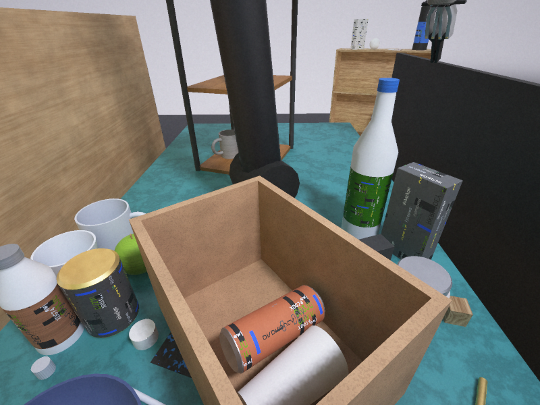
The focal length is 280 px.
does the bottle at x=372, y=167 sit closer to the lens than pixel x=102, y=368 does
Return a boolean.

false

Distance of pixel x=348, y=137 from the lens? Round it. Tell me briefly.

About 109 cm from the camera.

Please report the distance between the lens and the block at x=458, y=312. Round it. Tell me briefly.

I'd say 40 cm.

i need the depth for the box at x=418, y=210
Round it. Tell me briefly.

Its depth is about 46 cm.

